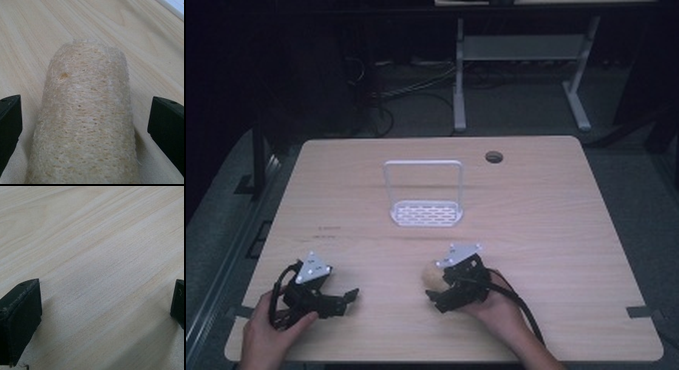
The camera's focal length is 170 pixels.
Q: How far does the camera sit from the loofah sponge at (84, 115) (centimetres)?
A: 6.7 centimeters.
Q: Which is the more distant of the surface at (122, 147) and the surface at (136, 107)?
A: The surface at (136, 107).
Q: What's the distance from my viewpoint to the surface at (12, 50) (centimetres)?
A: 13.2 centimeters.
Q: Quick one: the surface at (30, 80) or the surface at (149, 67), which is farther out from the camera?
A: The surface at (149, 67).
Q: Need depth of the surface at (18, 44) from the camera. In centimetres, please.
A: 13.5 centimeters.
